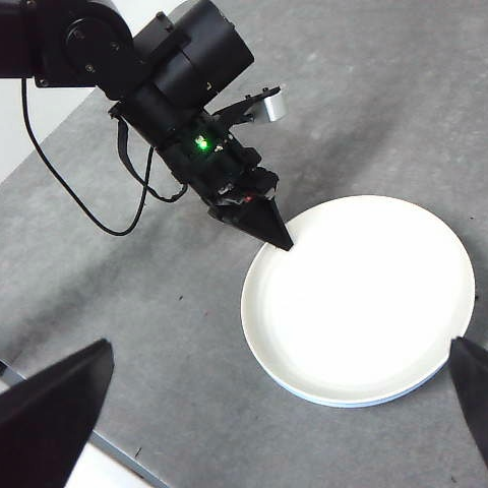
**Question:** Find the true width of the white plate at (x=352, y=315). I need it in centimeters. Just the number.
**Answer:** 20.0

